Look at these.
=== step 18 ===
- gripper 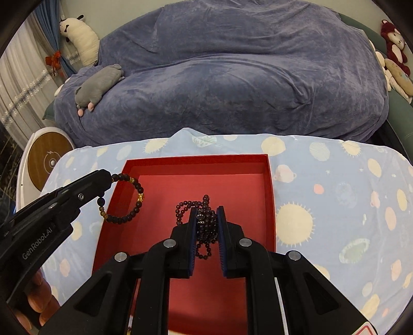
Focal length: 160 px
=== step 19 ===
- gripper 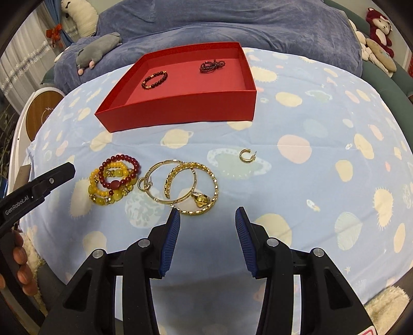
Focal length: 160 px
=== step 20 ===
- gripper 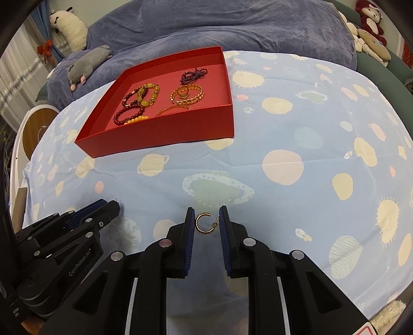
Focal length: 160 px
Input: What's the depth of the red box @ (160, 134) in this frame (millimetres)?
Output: 182
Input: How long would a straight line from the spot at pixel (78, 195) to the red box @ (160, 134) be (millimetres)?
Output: 169
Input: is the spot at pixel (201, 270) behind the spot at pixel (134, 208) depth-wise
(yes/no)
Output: No.
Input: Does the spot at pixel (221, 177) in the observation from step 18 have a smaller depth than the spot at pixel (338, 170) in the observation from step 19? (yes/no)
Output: No.
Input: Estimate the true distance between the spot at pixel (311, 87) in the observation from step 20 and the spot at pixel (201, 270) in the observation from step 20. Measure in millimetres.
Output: 334
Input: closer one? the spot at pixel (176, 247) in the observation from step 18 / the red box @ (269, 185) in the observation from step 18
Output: spot at pixel (176, 247) in the observation from step 18
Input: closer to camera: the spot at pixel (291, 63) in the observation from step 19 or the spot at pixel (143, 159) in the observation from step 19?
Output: spot at pixel (143, 159) in the observation from step 19
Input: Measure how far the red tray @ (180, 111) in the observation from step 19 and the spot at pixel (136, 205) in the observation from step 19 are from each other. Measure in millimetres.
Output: 130
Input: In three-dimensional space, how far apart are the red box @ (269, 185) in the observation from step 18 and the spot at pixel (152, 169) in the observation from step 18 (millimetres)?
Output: 196
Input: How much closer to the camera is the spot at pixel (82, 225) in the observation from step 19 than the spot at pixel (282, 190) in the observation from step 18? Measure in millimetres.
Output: 64
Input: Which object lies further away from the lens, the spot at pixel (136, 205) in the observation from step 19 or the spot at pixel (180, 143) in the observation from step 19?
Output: spot at pixel (180, 143) in the observation from step 19
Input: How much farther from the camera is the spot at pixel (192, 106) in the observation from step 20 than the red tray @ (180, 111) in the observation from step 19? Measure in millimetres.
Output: 38
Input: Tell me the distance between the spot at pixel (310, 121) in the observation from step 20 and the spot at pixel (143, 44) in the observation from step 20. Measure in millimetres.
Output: 1259
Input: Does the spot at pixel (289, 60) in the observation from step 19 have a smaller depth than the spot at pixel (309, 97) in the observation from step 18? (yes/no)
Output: Yes.
